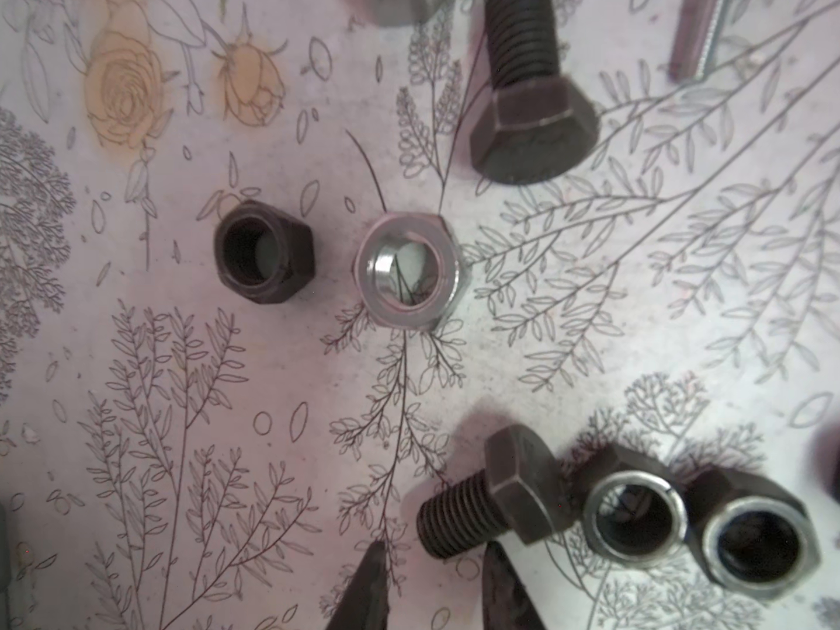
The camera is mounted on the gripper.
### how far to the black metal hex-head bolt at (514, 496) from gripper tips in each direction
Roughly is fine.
14 mm to the right, 26 mm up, 7 mm back

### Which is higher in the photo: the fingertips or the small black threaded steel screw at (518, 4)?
the small black threaded steel screw at (518, 4)

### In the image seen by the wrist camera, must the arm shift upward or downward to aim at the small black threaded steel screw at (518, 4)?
up

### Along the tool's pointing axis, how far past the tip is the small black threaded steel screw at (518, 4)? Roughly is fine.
27 mm

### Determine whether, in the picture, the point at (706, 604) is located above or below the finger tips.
below

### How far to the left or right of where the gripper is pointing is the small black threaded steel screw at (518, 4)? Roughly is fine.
14 mm to the right

